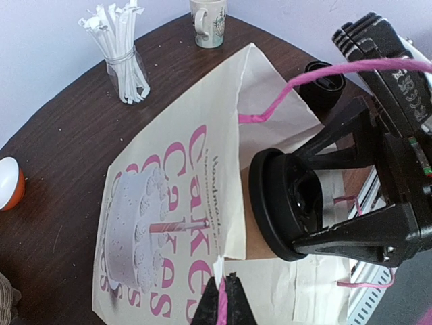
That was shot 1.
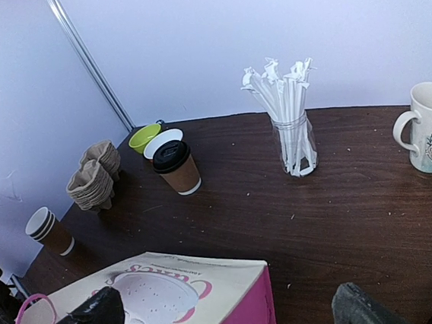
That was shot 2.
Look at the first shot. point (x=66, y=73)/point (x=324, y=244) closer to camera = Point (x=324, y=244)
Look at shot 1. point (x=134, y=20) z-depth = 31 cm
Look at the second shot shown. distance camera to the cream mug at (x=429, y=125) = 29 cm
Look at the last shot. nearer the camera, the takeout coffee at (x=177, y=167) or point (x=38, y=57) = The takeout coffee at (x=177, y=167)
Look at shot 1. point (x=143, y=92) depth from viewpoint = 45 cm
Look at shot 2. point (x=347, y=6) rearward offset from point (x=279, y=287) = 9 cm
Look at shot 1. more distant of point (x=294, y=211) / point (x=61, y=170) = Point (x=61, y=170)
